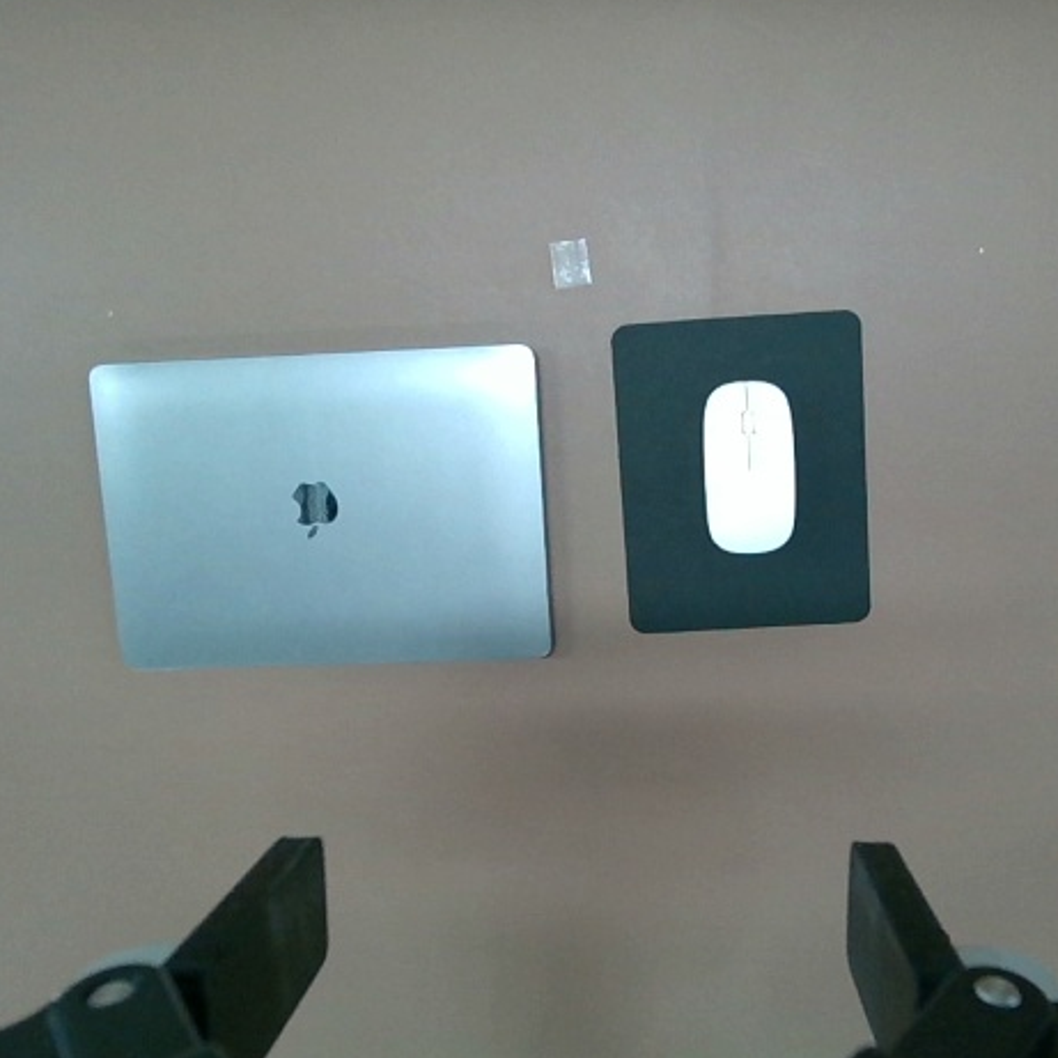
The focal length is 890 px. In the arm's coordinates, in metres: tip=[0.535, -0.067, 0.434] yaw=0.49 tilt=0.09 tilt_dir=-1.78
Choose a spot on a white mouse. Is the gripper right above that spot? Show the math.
White mouse: pixel (751, 469)
Spot straight below the gripper: (666, 518)
Offset right in the picture ≈ 0.056 m
Offset up in the picture ≈ 0.033 m
Picture right, in the arm's axes = (cos(yaw), sin(yaw)) = (cos(0.49), sin(0.49)) = (0.882, 0.471)
Picture up, in the arm's axes = (-sin(yaw), cos(yaw)) = (-0.471, 0.882)
Move = offset right · picture right + offset up · picture up = 0.056 · (0.882, 0.471) + 0.033 · (-0.471, 0.882) = (0.034, 0.055) m
Target = tip + move = (0.535, -0.067) + (0.034, 0.055) = (0.569, -0.012) m
Length of the move = √(0.034² + 0.055²) = 0.065 m
Lined up (within 0.02 m)? 0.065 ≥ 0.02, so no
